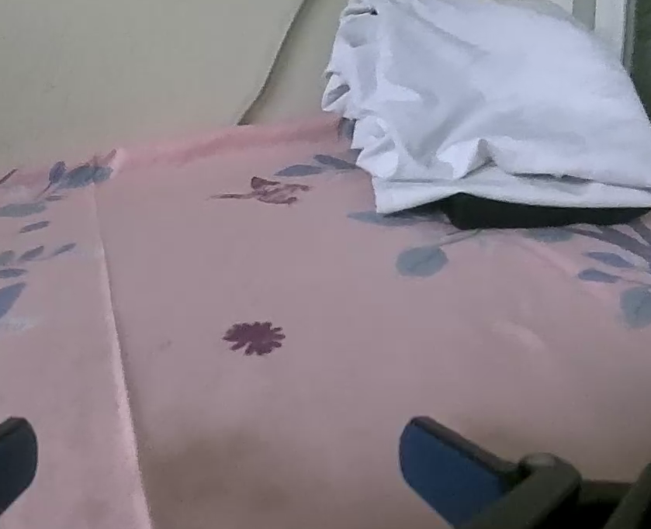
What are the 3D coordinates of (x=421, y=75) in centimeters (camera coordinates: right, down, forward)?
(7.8, -14.4, 43.0)

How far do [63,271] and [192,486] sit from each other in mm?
187

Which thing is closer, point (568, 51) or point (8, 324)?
point (8, 324)

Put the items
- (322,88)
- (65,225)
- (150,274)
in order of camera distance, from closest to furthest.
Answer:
(150,274) → (65,225) → (322,88)

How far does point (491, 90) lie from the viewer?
16.79 inches

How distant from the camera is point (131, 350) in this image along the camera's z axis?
0.819 feet

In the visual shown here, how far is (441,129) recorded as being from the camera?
16.24 inches

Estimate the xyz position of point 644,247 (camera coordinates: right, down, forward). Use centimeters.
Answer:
(23.7, -1.5, 38.4)

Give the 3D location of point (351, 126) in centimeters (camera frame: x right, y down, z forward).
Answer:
(2.9, -13.7, 57.7)

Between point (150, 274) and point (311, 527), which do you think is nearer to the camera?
point (311, 527)

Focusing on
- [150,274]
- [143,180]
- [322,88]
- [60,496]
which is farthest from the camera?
[322,88]

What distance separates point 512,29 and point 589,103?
3.68 inches

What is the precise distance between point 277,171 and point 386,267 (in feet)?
0.584

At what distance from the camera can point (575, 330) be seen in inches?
11.22

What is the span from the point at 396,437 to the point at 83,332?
0.154 m

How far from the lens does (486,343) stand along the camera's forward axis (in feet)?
0.891

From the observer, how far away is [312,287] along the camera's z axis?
31.0 cm

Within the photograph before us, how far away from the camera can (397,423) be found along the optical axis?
0.219 metres

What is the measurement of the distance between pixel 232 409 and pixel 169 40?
0.392 m

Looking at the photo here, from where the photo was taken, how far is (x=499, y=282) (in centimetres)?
32.4

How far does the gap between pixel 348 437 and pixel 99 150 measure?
403mm

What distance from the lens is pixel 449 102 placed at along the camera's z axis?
1.385 ft

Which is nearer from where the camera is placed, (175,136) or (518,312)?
(518,312)
